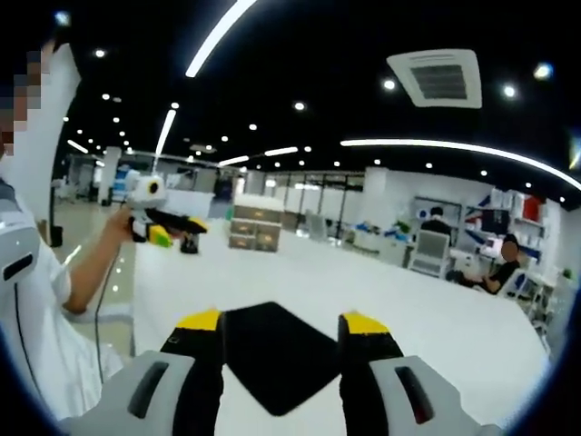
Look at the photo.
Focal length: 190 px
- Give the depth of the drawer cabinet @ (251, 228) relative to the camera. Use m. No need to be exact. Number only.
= 0.84
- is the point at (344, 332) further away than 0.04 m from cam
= Yes.
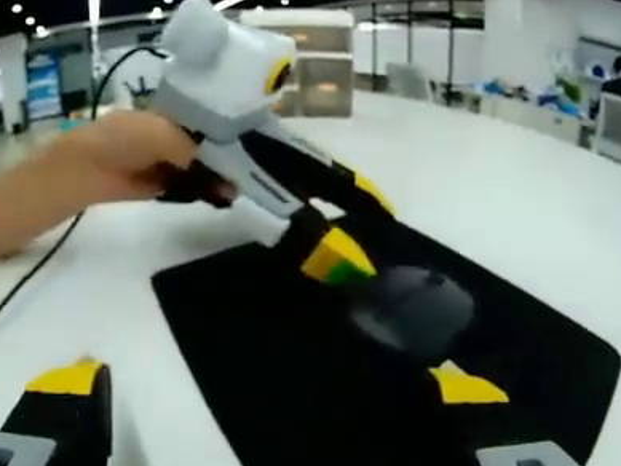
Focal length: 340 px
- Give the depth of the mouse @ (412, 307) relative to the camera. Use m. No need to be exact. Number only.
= 0.15
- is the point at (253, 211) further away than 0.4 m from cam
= No.
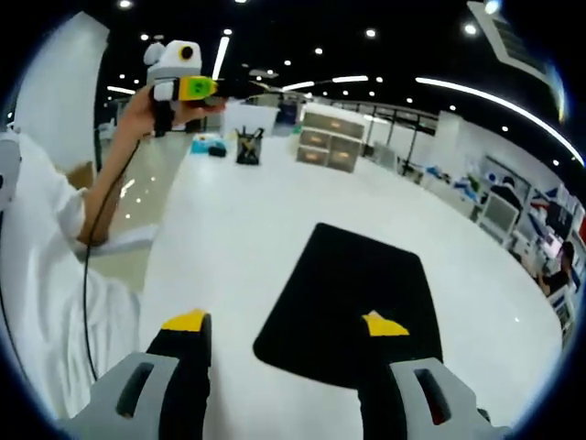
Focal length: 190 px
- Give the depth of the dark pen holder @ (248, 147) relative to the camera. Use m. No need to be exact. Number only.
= 0.58
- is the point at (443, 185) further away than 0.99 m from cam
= Yes.
